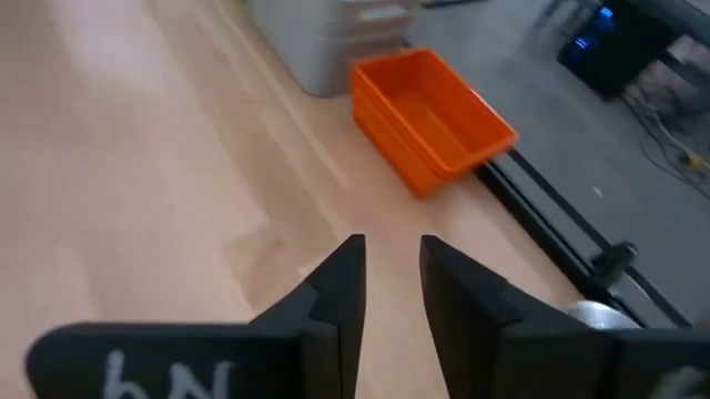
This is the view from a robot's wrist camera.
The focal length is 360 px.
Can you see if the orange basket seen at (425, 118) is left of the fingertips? no
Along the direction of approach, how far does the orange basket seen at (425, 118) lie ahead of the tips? Approximately 37.6 centimetres.
